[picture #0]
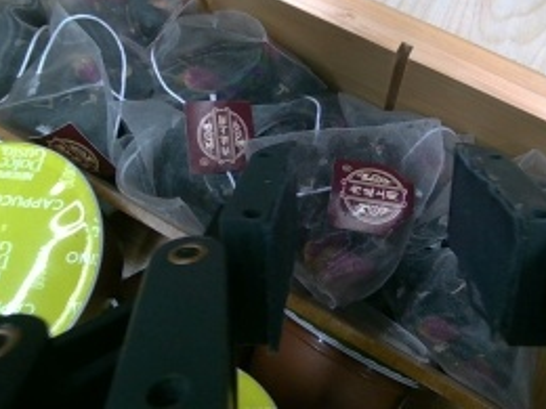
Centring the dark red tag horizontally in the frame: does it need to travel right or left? left
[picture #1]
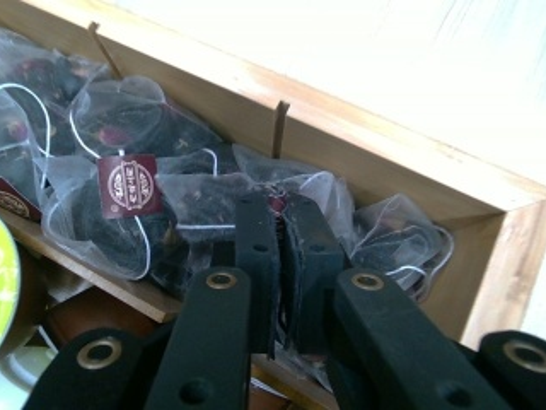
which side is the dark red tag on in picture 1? left
